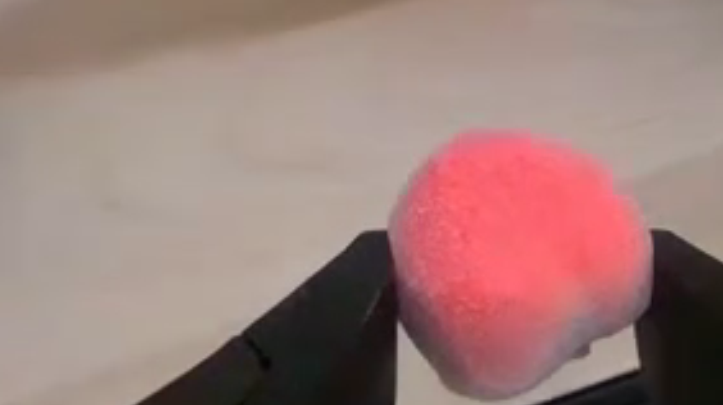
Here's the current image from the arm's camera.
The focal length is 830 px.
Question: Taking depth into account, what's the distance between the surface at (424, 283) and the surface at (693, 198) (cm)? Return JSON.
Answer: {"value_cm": 9.8}

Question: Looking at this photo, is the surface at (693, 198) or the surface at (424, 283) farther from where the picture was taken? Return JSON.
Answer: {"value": "surface at (693, 198)"}

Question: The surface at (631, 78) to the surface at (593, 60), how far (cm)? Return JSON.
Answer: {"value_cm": 0.9}

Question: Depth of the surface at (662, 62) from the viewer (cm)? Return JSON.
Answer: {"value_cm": 15.2}

